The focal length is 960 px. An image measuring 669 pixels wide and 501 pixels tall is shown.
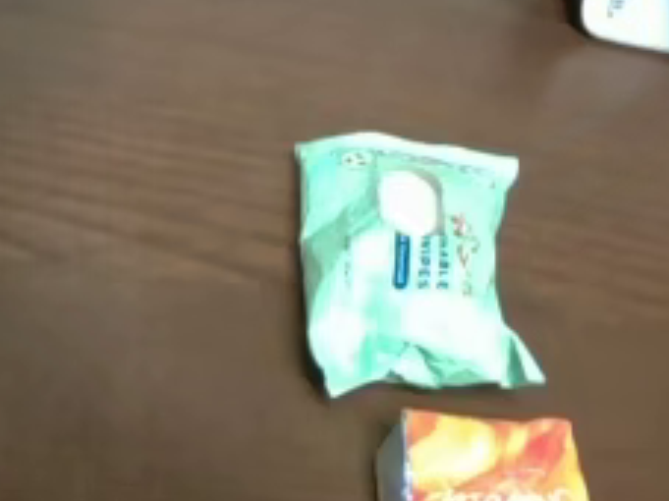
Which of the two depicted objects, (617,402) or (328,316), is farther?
(617,402)

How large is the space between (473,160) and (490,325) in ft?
0.250

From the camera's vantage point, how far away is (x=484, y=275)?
1.007 ft

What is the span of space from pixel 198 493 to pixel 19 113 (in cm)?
16.9

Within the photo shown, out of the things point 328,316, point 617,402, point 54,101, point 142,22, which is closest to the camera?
point 328,316

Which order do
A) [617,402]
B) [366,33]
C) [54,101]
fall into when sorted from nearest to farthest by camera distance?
[617,402]
[54,101]
[366,33]

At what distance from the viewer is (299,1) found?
0.459 meters

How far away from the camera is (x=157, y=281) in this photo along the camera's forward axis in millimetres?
312

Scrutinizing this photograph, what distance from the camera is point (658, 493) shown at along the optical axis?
0.295 meters

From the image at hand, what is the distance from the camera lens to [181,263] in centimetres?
31.9

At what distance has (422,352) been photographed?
29.4 centimetres

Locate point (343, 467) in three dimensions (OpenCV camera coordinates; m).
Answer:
(0.003, 0.063, 0.277)

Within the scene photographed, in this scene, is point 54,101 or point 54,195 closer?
point 54,195

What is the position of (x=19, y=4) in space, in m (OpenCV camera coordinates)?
(-0.133, -0.104, 0.406)

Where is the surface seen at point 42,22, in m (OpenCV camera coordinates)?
(-0.121, -0.095, 0.399)

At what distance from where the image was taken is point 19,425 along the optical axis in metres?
0.263

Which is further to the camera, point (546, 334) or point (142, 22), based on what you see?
point (142, 22)

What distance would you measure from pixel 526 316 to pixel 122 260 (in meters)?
0.141

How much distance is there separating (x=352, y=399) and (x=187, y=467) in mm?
57

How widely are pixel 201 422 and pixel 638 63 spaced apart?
327 mm

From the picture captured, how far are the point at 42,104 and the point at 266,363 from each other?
142mm

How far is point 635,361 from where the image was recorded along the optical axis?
33.5cm

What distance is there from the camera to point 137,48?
40.1cm
